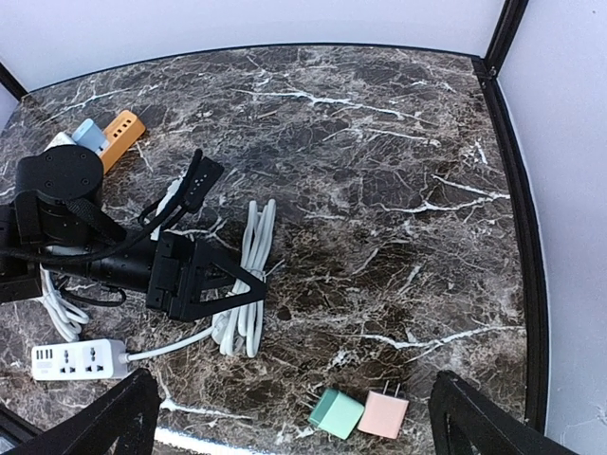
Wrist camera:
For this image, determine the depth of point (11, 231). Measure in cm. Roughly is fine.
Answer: 20 centimetres
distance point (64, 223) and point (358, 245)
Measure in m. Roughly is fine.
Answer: 0.30 metres
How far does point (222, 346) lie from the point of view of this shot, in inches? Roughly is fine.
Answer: 12 inches
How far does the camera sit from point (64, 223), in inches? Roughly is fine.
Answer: 8 inches
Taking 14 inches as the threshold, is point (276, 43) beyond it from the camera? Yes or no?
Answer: yes
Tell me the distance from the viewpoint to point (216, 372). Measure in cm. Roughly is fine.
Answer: 34 centimetres
